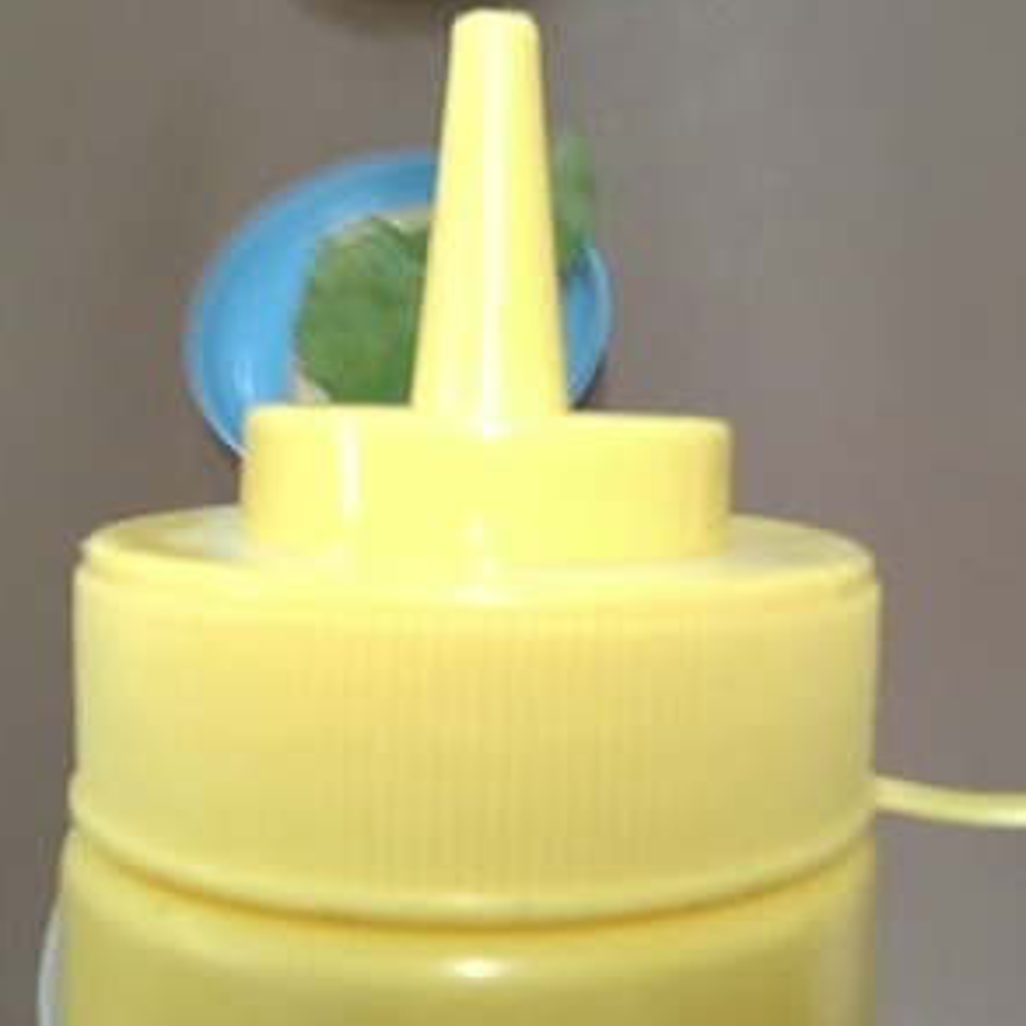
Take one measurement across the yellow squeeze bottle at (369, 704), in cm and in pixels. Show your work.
Physical size ≈ 5.3 cm
Endpoints: (78, 699), (869, 713)
Size in the image = √((869 − 78)² + (713 − 699)²) = 791 px
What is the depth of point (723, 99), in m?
0.71
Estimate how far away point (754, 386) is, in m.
0.63
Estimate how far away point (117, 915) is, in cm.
8.5
